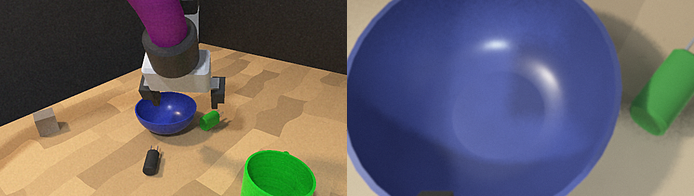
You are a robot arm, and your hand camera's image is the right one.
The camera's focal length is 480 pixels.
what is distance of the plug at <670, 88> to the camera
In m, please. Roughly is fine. Around 0.24 m.
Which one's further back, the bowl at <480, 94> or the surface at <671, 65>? The bowl at <480, 94>, by depth.
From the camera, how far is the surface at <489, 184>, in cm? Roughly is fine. Maybe 26 cm.
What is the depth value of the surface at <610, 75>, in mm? That's 241 mm.
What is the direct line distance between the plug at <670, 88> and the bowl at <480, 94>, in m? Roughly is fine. roughly 0.11 m
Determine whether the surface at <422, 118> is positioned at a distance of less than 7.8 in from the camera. No
